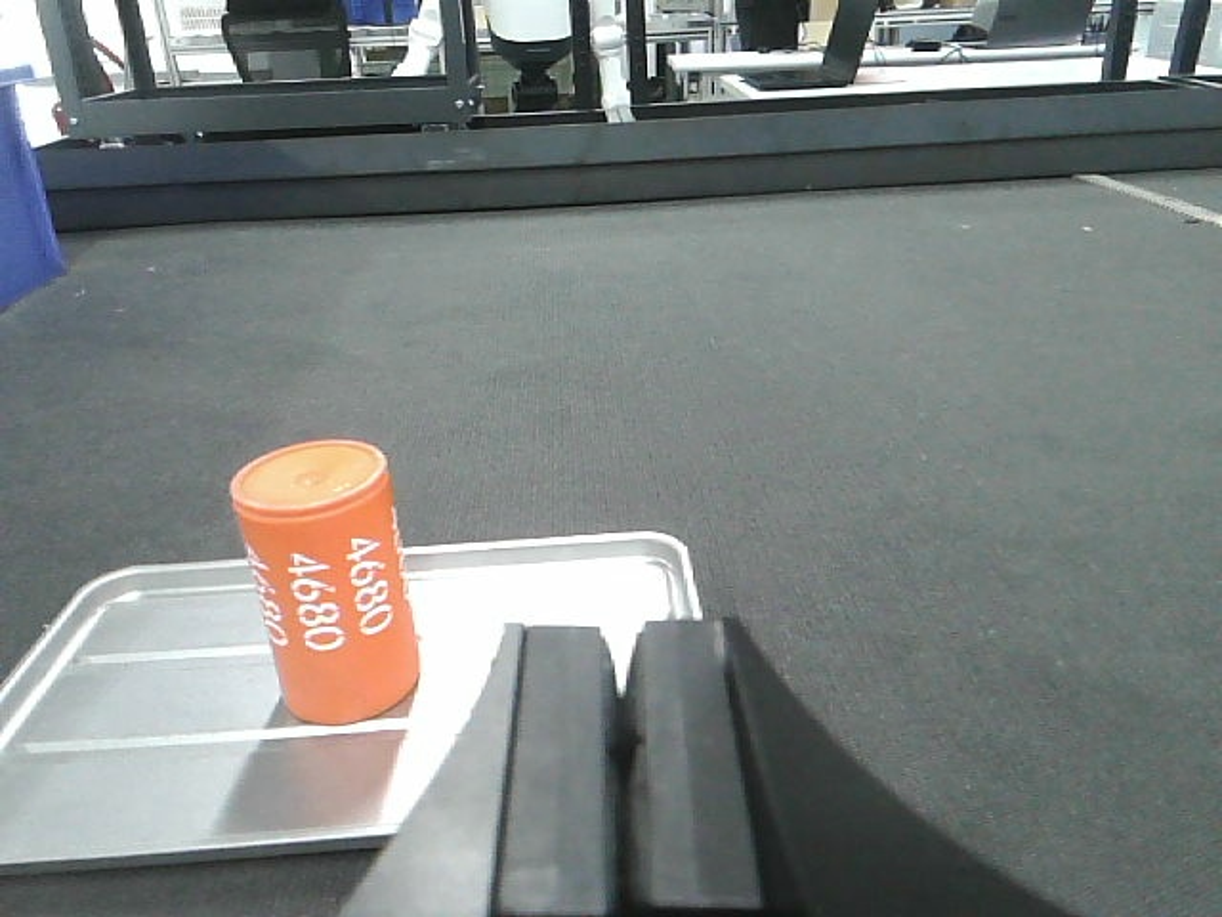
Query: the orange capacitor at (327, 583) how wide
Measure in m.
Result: I'd estimate 0.042 meters.
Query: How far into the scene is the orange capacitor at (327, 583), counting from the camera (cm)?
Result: Maybe 28.2 centimeters.
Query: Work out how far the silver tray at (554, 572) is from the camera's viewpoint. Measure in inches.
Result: Estimated at 14.8 inches.
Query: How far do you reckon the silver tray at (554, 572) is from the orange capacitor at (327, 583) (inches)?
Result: About 4.5 inches, straight-line.
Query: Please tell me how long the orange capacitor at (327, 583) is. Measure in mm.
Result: I make the orange capacitor at (327, 583) about 91 millimeters.
